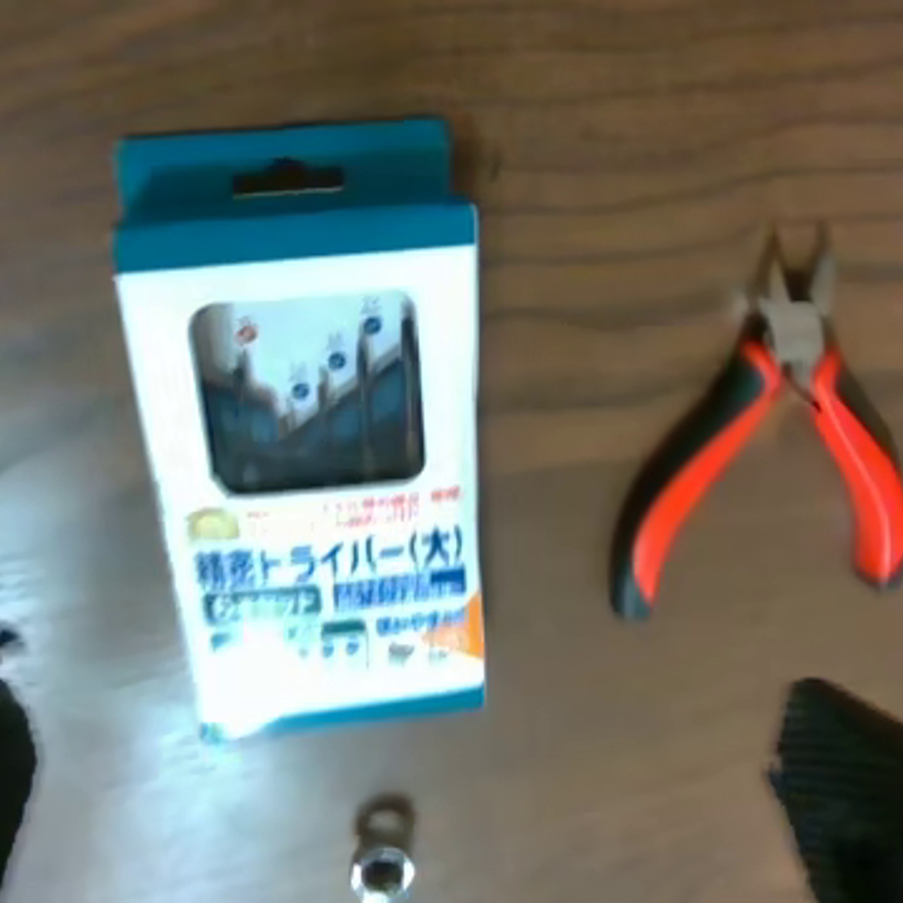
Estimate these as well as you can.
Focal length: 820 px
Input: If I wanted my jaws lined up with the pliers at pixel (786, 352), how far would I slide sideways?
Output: 9.9 cm to the right
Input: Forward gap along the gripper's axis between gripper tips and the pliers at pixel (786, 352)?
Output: 12.8 cm
